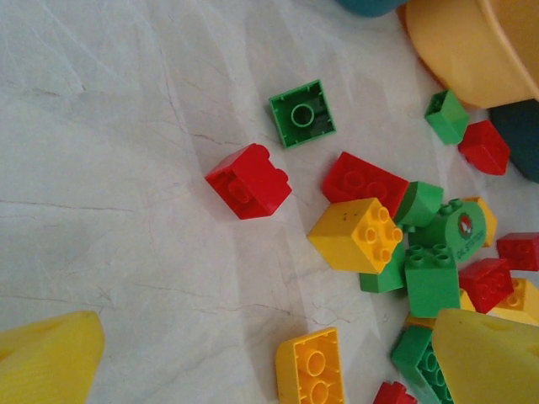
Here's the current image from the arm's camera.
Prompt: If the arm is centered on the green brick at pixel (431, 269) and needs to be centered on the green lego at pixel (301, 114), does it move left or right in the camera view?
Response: left

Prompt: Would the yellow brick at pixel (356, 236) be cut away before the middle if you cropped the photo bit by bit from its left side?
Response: no

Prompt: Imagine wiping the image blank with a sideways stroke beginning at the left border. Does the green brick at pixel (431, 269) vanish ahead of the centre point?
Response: no

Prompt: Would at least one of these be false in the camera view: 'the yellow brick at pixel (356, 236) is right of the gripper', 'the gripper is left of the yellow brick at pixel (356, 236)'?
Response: no

